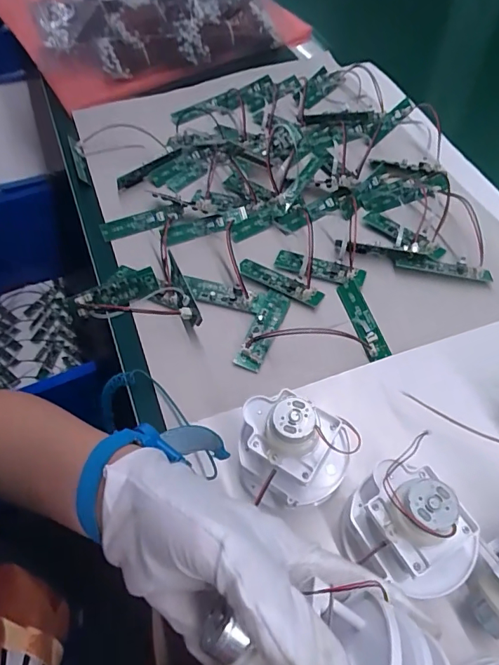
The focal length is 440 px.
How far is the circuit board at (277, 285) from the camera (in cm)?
39.5
